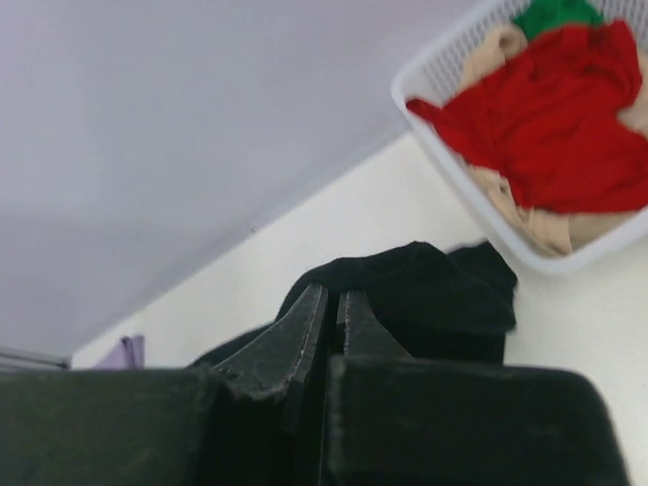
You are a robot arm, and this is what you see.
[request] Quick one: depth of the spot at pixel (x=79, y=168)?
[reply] about 61.0 cm
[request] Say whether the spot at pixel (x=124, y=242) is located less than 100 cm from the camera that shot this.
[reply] yes
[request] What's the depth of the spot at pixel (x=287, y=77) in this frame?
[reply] about 57.0 cm
